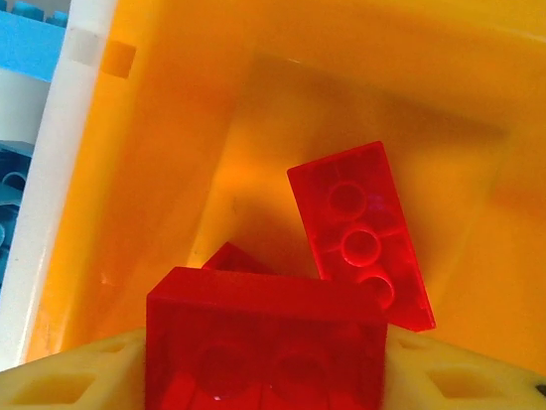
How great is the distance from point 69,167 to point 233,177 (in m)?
0.076

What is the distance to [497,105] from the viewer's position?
11.6 centimetres

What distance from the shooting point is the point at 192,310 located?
77mm

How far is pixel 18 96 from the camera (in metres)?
0.167

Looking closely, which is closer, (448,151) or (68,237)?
(68,237)

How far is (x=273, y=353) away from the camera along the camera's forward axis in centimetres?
7.8

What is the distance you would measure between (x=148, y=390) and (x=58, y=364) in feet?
0.061

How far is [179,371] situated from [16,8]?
138mm

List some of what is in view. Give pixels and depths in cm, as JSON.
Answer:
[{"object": "held red lego", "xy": [263, 352], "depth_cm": 7.8}, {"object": "orange-yellow bin", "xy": [169, 84], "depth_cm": 9.2}]

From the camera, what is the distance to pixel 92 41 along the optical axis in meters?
0.080

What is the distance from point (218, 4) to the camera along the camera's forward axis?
9.4cm

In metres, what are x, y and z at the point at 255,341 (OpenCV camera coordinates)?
(-0.003, 0.027, 0.077)

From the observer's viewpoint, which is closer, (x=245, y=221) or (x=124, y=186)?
(x=124, y=186)

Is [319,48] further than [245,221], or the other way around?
[245,221]

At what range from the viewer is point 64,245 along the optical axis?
0.086 m

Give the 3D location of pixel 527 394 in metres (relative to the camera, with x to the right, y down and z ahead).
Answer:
(0.040, 0.030, 0.063)

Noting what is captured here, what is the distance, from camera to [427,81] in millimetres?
118
